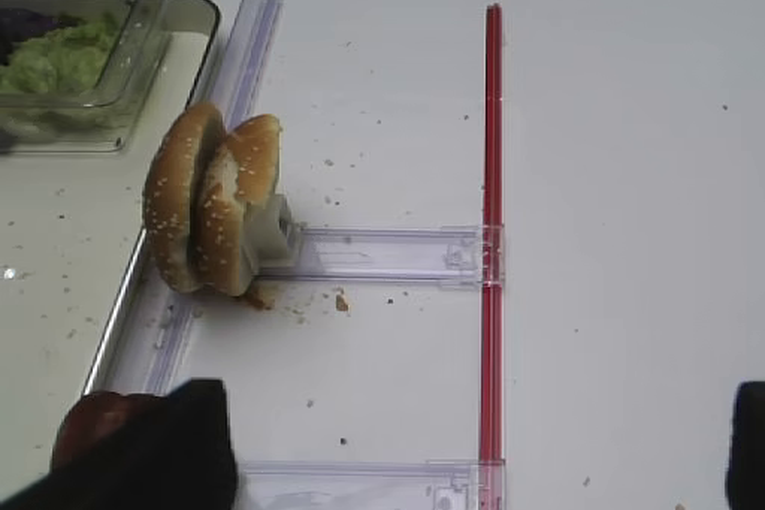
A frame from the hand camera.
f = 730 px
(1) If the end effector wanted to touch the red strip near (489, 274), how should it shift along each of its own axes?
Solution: 0.006 m to the right; 0.095 m down; 0.268 m forward
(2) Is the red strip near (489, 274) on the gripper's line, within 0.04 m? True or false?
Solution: false
